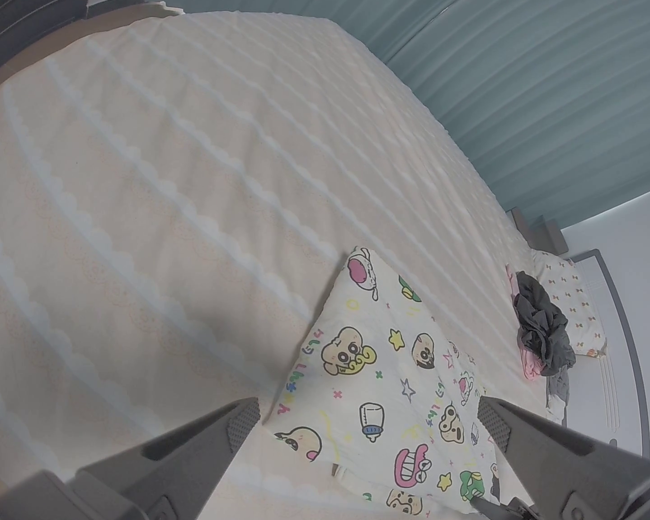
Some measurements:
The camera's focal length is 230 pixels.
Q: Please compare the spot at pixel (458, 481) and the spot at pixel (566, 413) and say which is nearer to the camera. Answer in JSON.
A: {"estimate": "spot at pixel (458, 481)"}
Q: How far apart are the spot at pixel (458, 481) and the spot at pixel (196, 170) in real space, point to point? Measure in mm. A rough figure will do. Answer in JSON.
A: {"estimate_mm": 449}
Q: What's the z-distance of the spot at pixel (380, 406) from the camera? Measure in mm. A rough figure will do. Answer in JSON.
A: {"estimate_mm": 179}
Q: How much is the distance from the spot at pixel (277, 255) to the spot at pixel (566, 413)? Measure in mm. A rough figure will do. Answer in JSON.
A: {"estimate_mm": 1413}
